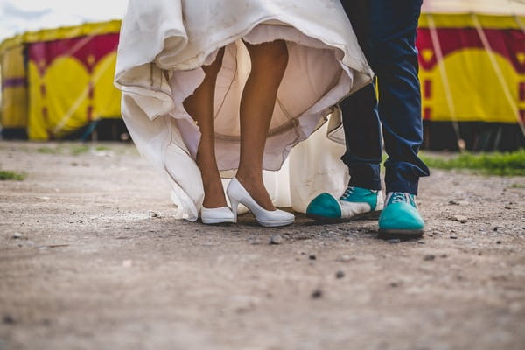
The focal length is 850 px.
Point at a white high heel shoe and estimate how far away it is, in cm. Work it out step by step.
Pixel: (255, 206)
Opposite edges: (226, 190), (289, 224)
Size in the image = sqrt((289 - 226)**2 + (224 - 190)**2) = 72 px
True size ~ 20.2 cm
Distance = focal length * true size / size in the image = 850 * 20.2 / 72 = 238.5 cm
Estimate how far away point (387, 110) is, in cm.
236.8
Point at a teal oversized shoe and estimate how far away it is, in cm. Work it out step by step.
Pixel: (346, 205)
Opposite edges: (306, 211), (381, 199)
Size in the image = sqrt((381 - 306)**2 + (211 - 199)**2) = 76 px
True size ~ 22.8 cm
Distance = focal length * true size / size in the image = 850 * 22.8 / 76 = 255.0 cm
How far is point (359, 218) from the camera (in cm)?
257.6
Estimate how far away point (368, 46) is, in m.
2.426
